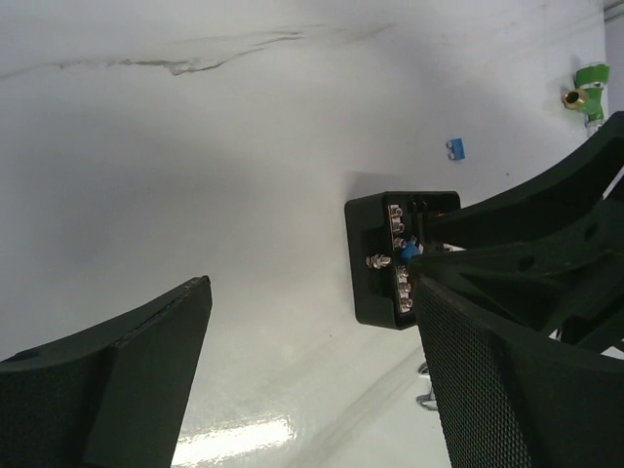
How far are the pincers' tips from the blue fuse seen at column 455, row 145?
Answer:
0.251 metres
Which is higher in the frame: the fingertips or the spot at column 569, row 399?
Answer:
the fingertips
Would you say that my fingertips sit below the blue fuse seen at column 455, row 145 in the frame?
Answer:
yes
